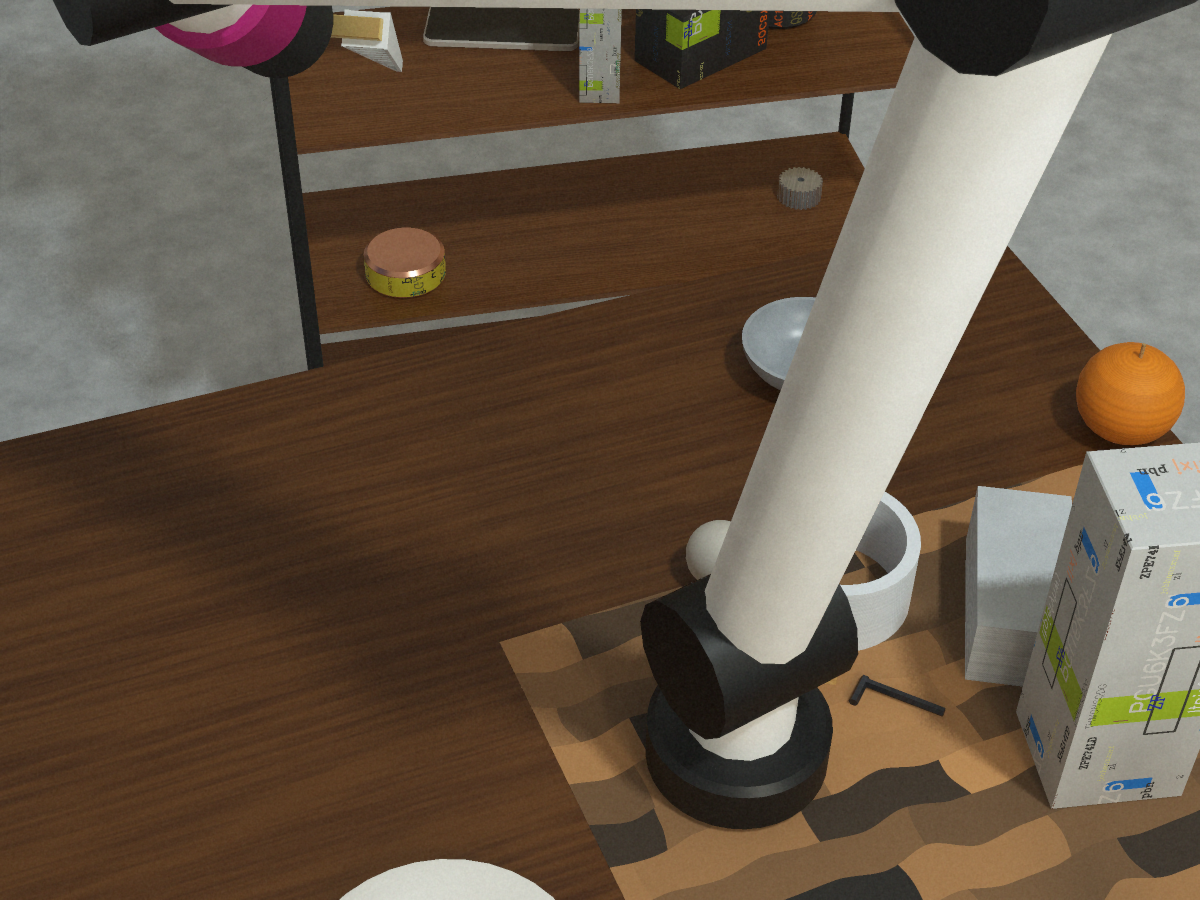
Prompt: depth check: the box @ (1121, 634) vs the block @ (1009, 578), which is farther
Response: the block

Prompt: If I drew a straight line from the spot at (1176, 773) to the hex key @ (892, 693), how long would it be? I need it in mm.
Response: 153 mm

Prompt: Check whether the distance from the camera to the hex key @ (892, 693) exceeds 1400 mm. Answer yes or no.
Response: no

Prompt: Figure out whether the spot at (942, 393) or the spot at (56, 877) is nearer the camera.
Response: the spot at (56, 877)

